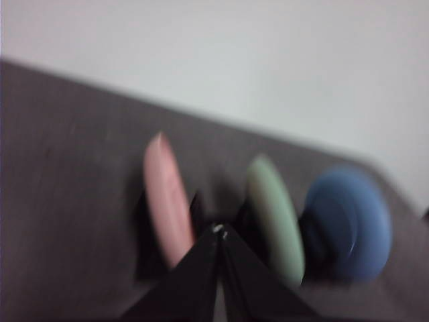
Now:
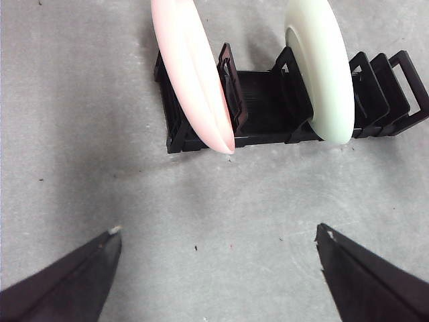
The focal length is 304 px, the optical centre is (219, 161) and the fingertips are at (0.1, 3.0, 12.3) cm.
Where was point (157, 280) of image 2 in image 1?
out of view
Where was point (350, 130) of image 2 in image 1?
[301, 268]
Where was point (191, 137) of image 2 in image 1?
[159, 267]
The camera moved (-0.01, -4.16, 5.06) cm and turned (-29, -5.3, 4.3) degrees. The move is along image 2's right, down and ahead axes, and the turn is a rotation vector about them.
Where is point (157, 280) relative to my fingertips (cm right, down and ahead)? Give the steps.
Same point in image 1: out of view, so can't triangulate
Depth by eye: about 32.0 cm
Right of the camera = (x - centre x) * depth / focal length = (157 - 219) * 32.0 / 304 = -6.5 cm
Down from the camera = (y - centre y) * depth / focal length = (280 - 161) * 32.0 / 304 = 12.5 cm
Offset = (right, down, depth) - fingertips = (-6.5, 12.5, 32.0) - (0.1, 3.0, 12.3) = (-6.6, 9.5, 19.7) cm
Would the fingertips close on that exact spot? no
